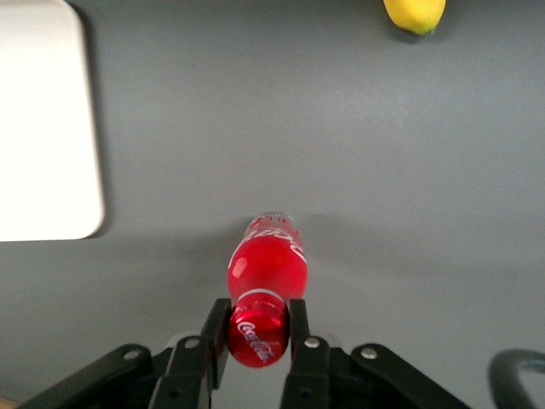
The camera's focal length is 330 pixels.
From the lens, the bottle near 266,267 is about 7.5 inches away.
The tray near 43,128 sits 14.7 inches from the camera.
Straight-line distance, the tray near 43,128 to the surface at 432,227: 18.3 inches.
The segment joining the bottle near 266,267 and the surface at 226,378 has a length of 11.8 inches.
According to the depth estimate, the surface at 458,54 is 14.0 inches from the camera.
